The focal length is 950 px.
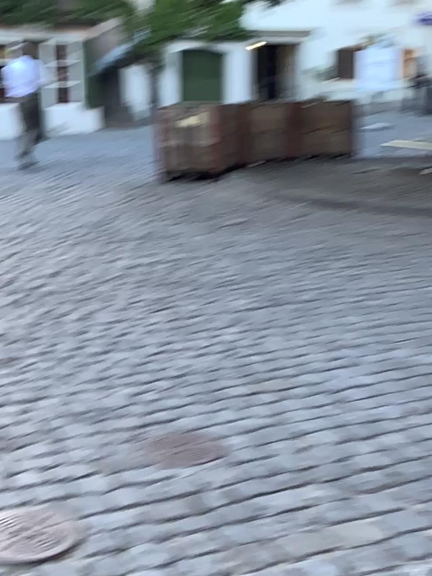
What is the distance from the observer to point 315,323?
195 inches

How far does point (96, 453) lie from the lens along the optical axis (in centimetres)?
335

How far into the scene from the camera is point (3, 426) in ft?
11.8

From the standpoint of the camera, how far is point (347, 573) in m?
2.51

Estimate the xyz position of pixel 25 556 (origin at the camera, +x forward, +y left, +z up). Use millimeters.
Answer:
(2599, 519, -730)

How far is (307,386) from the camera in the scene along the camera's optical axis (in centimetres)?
401

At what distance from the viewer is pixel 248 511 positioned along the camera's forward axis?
2881mm

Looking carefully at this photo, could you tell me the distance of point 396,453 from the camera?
330 cm

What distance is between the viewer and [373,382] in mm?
4056

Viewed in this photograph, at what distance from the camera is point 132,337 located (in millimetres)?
4805
